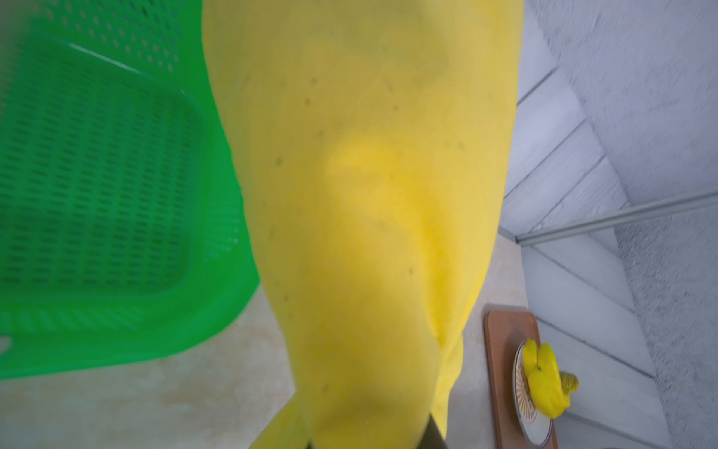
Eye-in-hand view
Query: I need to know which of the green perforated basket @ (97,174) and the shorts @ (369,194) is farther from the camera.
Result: I think the green perforated basket.
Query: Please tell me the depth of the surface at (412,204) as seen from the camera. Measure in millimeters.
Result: Maybe 61mm.
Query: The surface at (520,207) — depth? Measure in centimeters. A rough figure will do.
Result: 68cm, roughly.
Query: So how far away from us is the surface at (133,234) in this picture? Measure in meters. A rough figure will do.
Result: I'd say 0.21m.
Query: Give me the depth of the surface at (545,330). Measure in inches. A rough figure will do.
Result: 28in or so.
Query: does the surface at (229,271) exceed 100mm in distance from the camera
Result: Yes.
